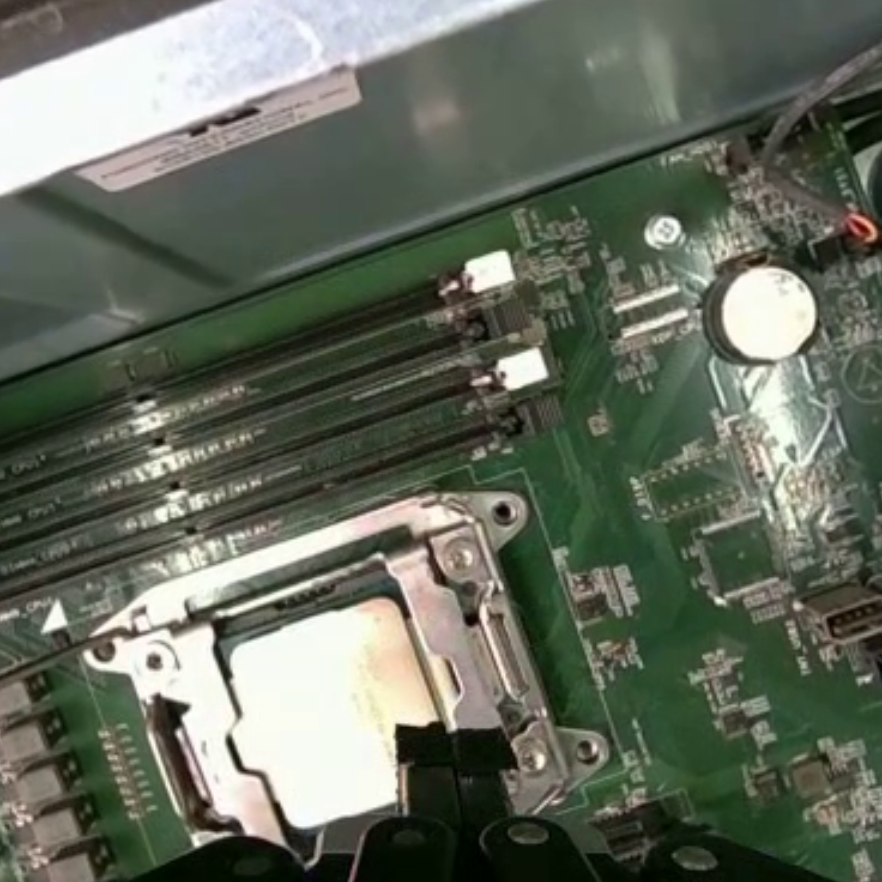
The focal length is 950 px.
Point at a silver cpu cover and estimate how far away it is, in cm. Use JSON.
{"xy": [276, 662], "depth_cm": 20.2}
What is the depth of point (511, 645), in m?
0.20
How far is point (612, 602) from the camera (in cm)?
20.8
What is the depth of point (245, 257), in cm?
17.6
